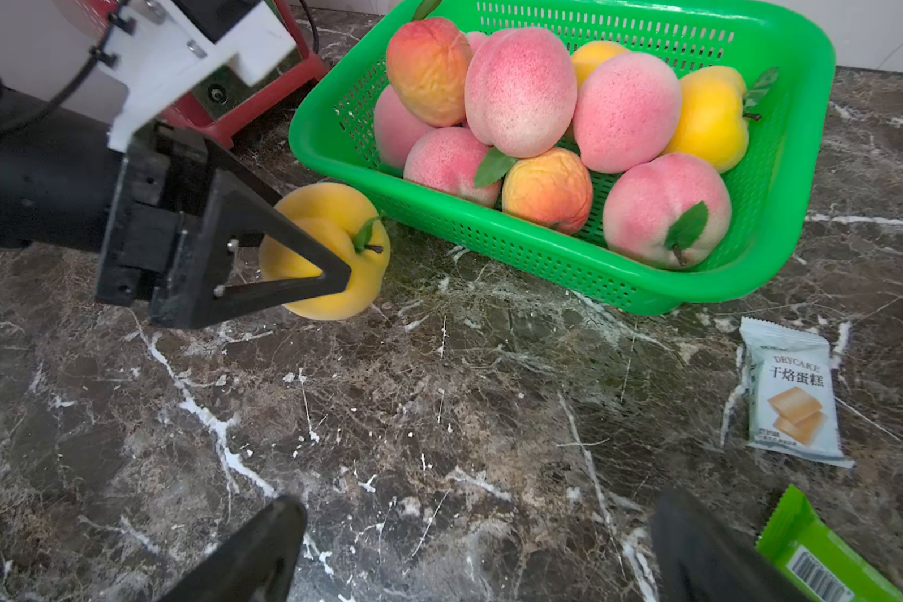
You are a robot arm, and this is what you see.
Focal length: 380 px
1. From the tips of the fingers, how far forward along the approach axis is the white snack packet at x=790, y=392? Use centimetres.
12.8
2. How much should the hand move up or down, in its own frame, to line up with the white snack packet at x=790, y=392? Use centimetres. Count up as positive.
-7.2
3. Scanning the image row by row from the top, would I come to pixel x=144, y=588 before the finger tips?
nope
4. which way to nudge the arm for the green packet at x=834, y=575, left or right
right
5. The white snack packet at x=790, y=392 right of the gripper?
yep
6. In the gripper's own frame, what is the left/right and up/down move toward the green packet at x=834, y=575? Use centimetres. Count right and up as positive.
(18.1, -12.1)
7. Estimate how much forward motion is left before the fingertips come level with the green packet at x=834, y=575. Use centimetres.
5.4
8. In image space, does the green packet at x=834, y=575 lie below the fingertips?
yep
